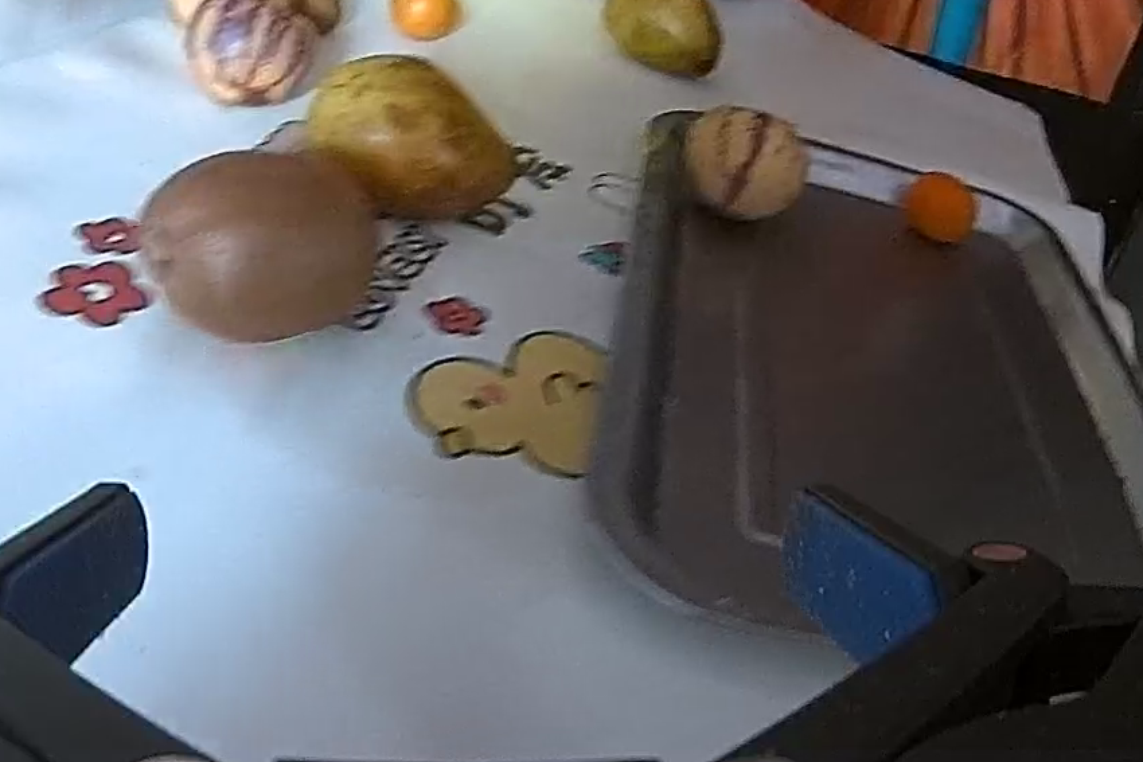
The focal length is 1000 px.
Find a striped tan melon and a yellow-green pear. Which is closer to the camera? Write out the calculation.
Striped tan melon: pixel (740, 159), depth ≈ 36.3 cm
Yellow-green pear: pixel (416, 133), depth ≈ 30.5 cm
Comparison: 30.5 < 36.3
Answer: yellow-green pear
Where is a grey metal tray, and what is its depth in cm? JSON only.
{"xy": [834, 395], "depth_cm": 29.5}
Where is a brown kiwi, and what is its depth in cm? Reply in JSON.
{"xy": [262, 246], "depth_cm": 23.4}
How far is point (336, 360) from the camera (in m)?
0.263
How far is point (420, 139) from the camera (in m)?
0.306
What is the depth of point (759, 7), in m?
0.683
